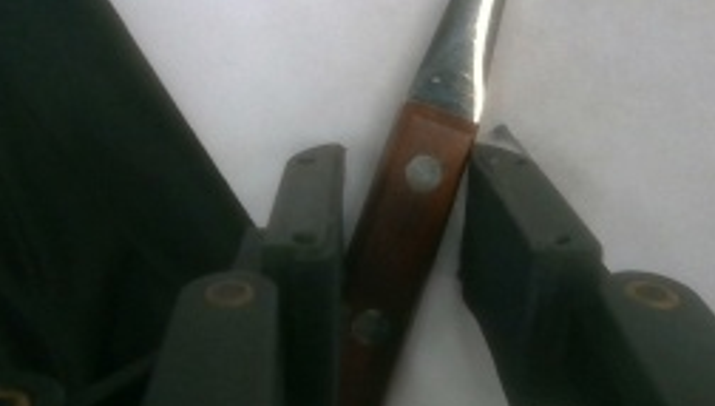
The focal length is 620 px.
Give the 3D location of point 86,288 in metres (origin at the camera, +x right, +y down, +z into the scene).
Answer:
(-0.075, 0.023, 0.171)

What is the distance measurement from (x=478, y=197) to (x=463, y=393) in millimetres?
46

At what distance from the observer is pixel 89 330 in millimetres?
174

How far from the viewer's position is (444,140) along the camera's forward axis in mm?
91

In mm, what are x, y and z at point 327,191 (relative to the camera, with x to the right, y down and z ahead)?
(-4, -2, 83)

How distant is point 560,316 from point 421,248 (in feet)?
0.086

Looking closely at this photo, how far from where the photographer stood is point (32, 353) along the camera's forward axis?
0.175 meters

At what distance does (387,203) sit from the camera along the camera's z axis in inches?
3.60

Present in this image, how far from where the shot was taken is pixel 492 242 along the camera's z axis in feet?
0.270

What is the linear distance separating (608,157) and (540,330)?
0.166ft

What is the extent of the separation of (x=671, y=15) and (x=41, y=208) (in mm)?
155

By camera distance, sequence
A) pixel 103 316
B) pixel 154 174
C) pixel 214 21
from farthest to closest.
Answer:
pixel 103 316
pixel 154 174
pixel 214 21

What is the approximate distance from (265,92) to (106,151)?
2.63 inches

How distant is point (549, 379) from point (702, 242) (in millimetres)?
57

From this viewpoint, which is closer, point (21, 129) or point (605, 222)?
point (605, 222)

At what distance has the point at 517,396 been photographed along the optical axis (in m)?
0.076

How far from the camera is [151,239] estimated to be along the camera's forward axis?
16.2cm

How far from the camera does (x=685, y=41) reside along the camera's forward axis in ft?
0.347

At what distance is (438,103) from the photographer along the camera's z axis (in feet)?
0.310

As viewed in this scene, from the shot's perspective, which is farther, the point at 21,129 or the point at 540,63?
the point at 21,129

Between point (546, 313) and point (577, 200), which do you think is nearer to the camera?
point (546, 313)

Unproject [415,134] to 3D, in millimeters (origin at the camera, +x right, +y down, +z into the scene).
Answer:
(9, -10, 90)

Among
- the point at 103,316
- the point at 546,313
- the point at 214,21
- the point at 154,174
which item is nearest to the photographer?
the point at 546,313
